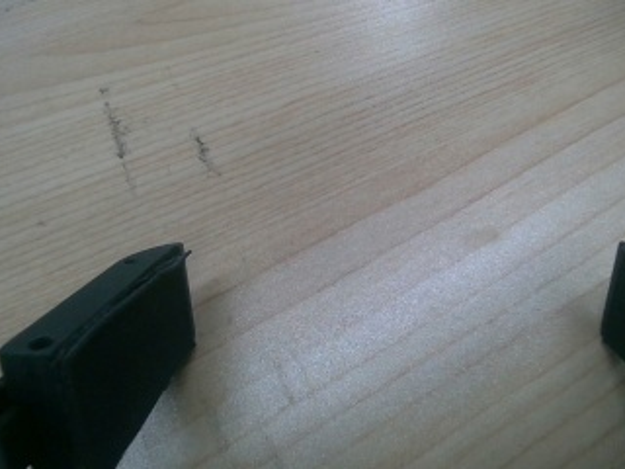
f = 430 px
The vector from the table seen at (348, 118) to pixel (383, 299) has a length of 56 mm.
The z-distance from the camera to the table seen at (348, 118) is 124 mm.
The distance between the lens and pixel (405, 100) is 125 mm.
